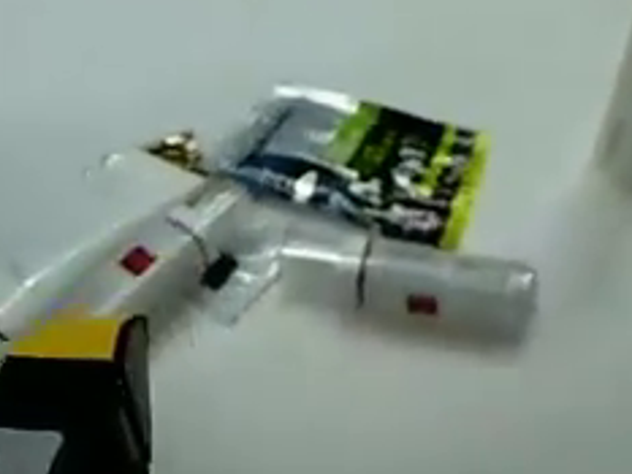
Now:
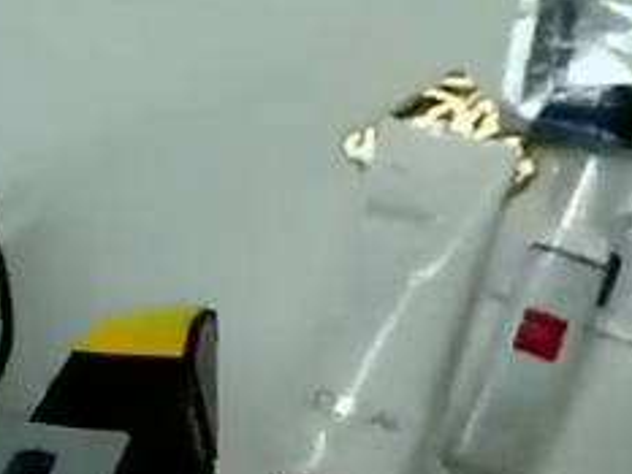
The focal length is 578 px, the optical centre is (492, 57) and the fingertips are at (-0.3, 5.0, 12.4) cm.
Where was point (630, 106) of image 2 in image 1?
[299, 173]
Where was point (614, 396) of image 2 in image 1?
[193, 349]
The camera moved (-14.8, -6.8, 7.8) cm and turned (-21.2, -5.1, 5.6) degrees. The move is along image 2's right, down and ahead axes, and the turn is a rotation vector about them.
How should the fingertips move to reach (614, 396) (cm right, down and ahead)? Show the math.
In image 1: (193, 349)
Lens distortion: too large to triangulate
Depth ≈ 18.1 cm
Right of the camera ≈ 4.4 cm
Down from the camera ≈ 12.4 cm
Offset = (right, down, depth) − fingertips = (4.4, 12.4, 18.1) − (-0.3, 5.0, 12.4) = (4.7, 7.4, 5.7) cm
Between the fingers? no
